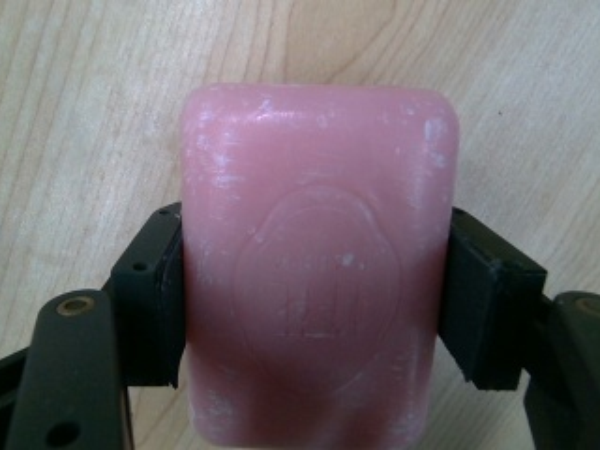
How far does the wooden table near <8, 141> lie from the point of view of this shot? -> Around 0.099 m.
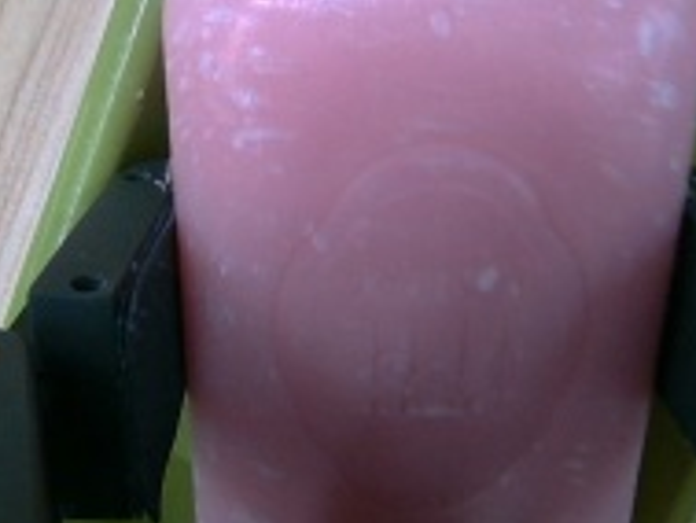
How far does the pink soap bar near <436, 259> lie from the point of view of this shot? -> Around 0.074 m.
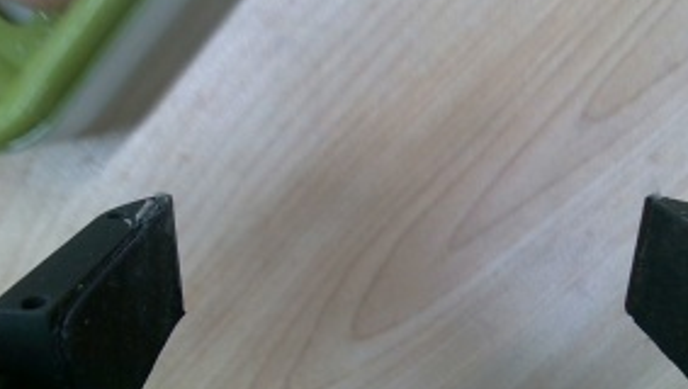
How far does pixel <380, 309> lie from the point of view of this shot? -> Around 0.157 m.
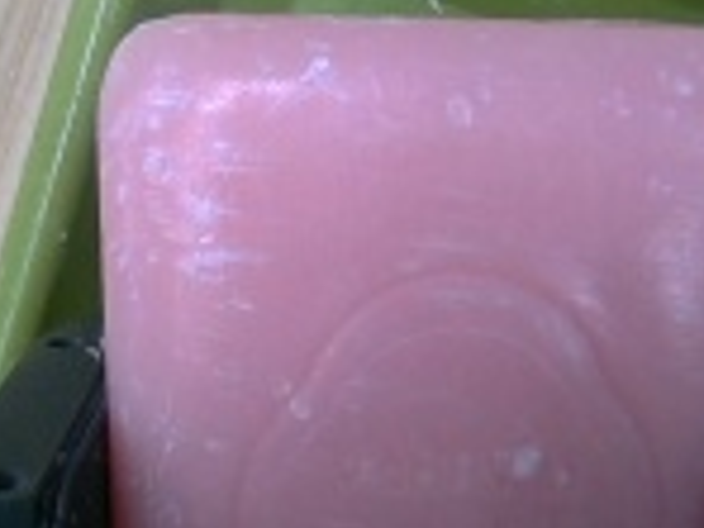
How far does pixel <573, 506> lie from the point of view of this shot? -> Around 0.074 m.
